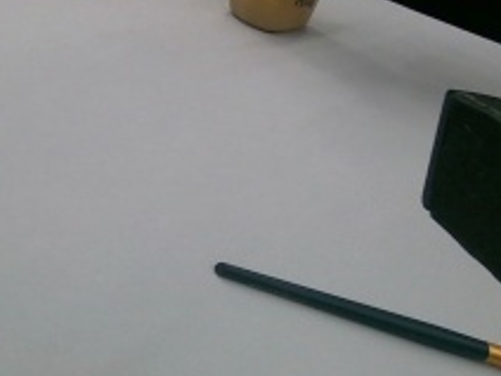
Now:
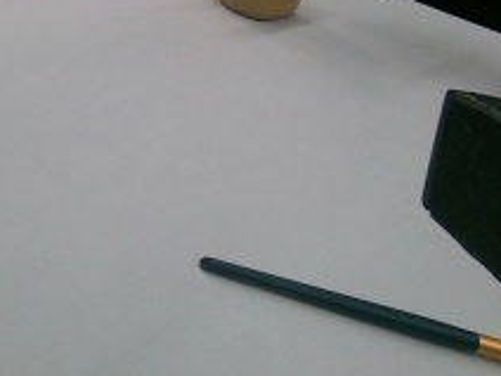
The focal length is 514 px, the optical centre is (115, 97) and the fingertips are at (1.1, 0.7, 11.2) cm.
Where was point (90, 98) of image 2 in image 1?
[105, 106]
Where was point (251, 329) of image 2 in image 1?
[264, 333]
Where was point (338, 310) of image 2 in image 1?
[350, 317]
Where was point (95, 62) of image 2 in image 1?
[110, 72]
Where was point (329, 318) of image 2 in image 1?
[342, 324]
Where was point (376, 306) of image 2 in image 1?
[387, 313]
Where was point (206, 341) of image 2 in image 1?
[220, 343]
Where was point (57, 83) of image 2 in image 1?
[73, 92]
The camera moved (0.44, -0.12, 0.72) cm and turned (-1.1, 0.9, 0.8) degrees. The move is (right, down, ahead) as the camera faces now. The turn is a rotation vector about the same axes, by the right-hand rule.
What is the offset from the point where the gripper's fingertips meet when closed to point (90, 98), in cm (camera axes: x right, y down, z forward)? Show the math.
In image 1: (105, 106)
Lens distortion: small
Without the rotation = (105, 106) rotated by (1.1, -0.9, -0.8) degrees = (97, 96)
Parallax in x = 97 - 90 = 7 px, too small to triangulate
Depth by eye ~ 30.7 cm
Right of the camera = (x - centre x) * depth / focal length = (90 - 115) * 30.7 / 514 = -1.5 cm
Down from the camera = (y - centre y) * depth / focal length = (98 - 97) * 30.7 / 514 = 0.1 cm
Offset = (right, down, depth) - fingertips = (-1.5, 0.1, 30.7) - (1.1, 0.7, 11.2) = (-2.6, -0.6, 19.5) cm
Between the fingers? no
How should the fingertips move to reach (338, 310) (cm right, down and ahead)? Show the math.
In image 1: (350, 317)
Lens distortion: small
Without the rotation = (350, 317) rotated by (1.1, -0.9, -0.8) degrees = (341, 301)
Parallax in y = 301 - 310 = -9 px, too small to triangulate
Depth by eye ~ 20.2 cm
Right of the camera = (x - centre x) * depth / focal length = (338 - 115) * 20.2 / 514 = 8.8 cm
Down from the camera = (y - centre y) * depth / focal length = (310 - 97) * 20.2 / 514 = 8.4 cm
Offset = (right, down, depth) - fingertips = (8.8, 8.4, 20.2) - (1.1, 0.7, 11.2) = (7.7, 7.7, 9.0) cm
Between the fingers? no
